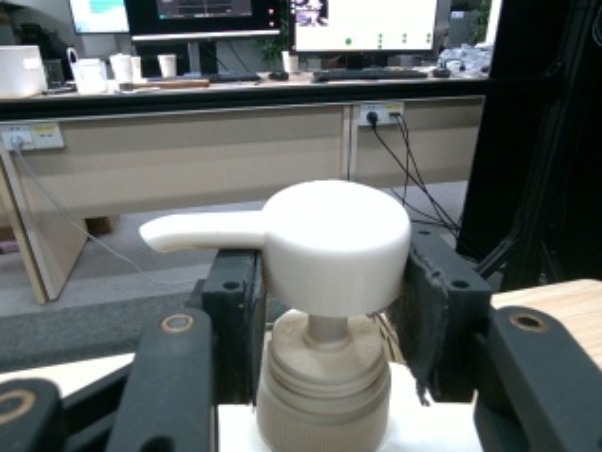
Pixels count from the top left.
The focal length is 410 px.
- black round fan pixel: not in frame
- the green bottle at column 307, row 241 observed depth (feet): not found
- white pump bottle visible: yes
